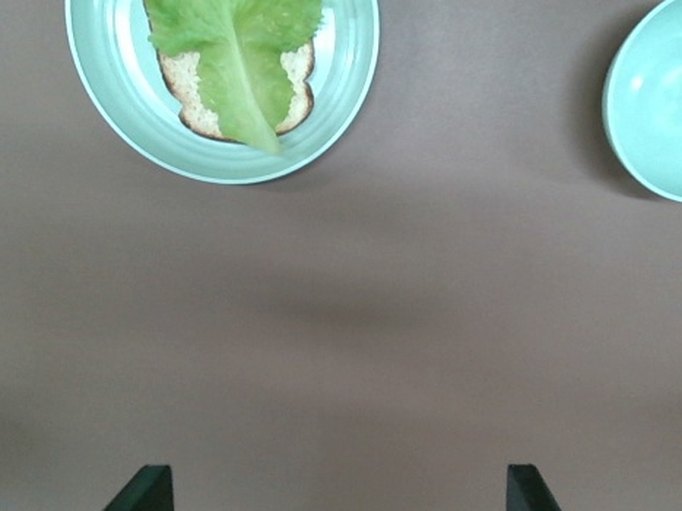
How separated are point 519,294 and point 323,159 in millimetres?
181

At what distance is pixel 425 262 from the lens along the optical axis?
1.400 ft

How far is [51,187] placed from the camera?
16.76 inches

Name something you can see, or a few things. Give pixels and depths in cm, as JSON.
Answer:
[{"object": "plate", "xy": [140, 111], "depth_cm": 39.5}]

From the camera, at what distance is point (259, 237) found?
0.428 metres

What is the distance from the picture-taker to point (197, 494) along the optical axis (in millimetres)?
488

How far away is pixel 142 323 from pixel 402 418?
0.724ft

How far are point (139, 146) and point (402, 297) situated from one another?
216 millimetres

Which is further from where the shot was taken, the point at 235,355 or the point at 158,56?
the point at 235,355

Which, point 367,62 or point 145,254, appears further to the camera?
point 145,254

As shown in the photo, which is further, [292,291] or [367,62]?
[292,291]

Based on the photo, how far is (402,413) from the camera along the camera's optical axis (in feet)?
1.510

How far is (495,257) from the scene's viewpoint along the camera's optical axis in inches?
16.66

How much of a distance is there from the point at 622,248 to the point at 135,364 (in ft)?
1.283

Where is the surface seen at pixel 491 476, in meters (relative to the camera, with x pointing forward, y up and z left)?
(0.472, -0.189, -0.128)

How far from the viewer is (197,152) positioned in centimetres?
40.2

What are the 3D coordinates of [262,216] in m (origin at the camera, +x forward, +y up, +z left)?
(0.424, 0.029, 0.058)

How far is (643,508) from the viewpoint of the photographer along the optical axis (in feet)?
1.556
